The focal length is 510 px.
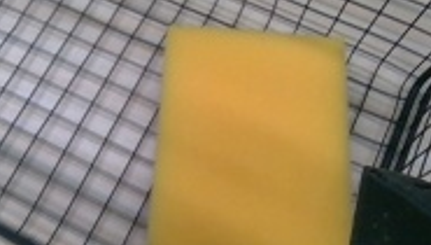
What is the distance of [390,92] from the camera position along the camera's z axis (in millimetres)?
242

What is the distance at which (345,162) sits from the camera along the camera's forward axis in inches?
7.52

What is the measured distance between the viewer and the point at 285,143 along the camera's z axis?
0.620 feet

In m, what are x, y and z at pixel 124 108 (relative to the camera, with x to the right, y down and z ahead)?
(-0.040, -0.006, 0.219)

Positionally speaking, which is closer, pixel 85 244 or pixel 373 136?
pixel 85 244

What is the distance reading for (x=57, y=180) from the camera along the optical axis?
203mm

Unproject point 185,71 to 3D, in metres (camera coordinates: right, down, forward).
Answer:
(-0.012, -0.019, 0.196)

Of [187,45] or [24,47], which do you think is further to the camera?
[24,47]

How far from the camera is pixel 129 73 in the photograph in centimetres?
22.7

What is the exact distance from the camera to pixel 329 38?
0.209m

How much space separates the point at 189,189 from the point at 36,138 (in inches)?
3.02

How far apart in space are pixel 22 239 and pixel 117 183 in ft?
0.147

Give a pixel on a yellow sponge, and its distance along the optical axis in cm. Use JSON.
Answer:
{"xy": [250, 178], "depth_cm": 18.2}

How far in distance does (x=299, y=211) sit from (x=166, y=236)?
0.046 meters

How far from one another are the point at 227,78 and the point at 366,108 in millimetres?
74

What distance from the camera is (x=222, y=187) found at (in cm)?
17.9

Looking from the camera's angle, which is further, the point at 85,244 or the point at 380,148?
the point at 380,148

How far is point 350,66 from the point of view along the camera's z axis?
0.244 m
